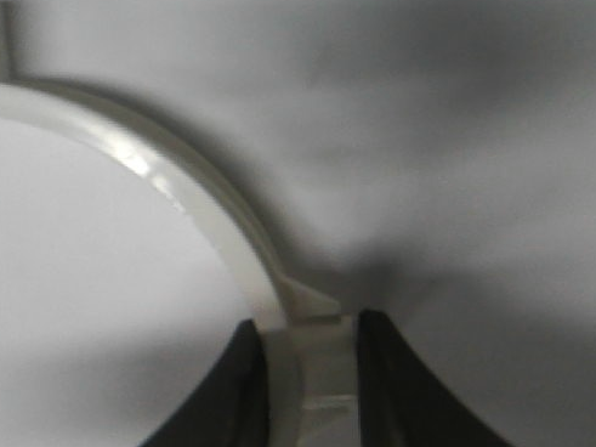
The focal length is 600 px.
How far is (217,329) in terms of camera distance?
13.5cm

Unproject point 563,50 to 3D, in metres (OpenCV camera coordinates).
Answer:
(0.054, -0.035, 0.120)

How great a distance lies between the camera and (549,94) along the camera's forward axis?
0.12 meters

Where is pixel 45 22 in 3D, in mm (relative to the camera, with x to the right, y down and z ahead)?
(-52, -41, 122)

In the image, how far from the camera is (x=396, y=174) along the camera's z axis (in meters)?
0.13

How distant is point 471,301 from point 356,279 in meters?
0.03

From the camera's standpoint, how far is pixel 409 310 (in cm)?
13.2

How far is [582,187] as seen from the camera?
0.410ft

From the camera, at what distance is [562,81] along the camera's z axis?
0.12 m

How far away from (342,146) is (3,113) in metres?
0.06

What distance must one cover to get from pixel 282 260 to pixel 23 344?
6.2cm

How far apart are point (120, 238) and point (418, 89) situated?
72 mm

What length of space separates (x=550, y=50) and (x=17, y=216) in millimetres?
118

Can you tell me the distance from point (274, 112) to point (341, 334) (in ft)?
0.15

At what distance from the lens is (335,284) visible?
13.1 centimetres

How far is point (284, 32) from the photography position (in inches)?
4.78

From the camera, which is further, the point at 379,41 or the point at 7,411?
the point at 7,411

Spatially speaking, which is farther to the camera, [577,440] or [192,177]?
[577,440]

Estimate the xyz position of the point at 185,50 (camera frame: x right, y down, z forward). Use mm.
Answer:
(-23, -36, 123)

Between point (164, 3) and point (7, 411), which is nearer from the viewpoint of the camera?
point (164, 3)

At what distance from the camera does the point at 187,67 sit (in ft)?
0.40
